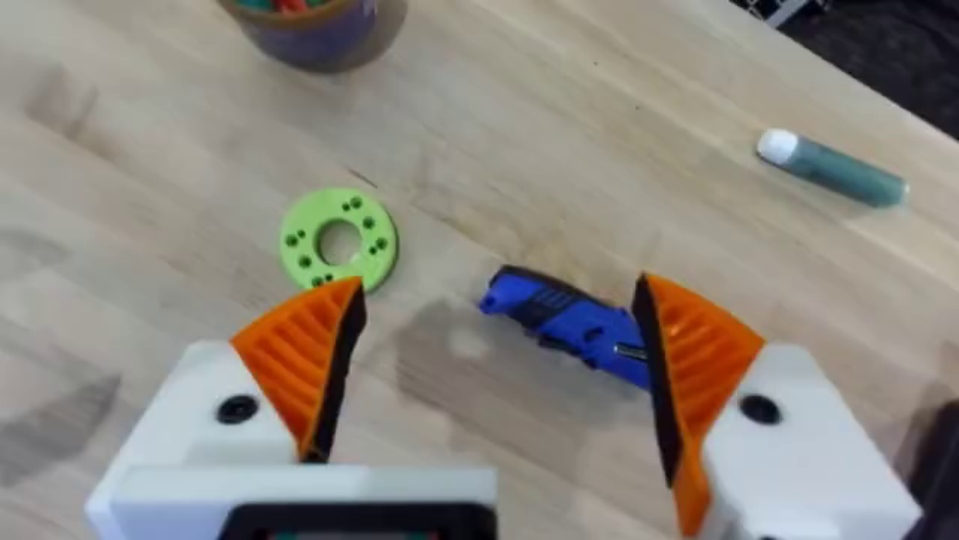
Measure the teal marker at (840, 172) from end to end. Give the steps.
Physical span ≈ 13.7 cm
Edge pixels: (759, 140), (903, 198)
Span in pixels = √((903 − 759)² + (198 − 140)²) = 155 px
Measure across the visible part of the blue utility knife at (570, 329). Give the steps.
Physical span ≈ 4.8 cm
Edge pixels: (561, 349), (586, 295)
Span in pixels = √((586 − 561)² + (349 − 295)²) = 60 px
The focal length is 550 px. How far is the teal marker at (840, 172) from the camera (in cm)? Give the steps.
Distance from the camera = focal length × physical span ÷ span in pixels = 550 × 13.7 ÷ 155 = 48.6 cm
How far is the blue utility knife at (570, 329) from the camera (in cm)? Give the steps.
Distance from the camera = focal length × physical span ÷ span in pixels = 550 × 4.8 ÷ 60 = 44.0 cm
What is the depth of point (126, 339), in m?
0.43
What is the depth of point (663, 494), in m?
0.46
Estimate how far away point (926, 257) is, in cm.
50.9
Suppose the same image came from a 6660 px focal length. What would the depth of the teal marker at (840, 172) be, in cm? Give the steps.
Distance from the camera = focal length × physical span ÷ span in pixels = 6660 × 13.7 ÷ 155 = 588.7 cm
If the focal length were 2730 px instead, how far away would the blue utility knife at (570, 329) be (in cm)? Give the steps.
Distance from the camera = focal length × physical span ÷ span in pixels = 2730 × 4.8 ÷ 60 = 218.4 cm
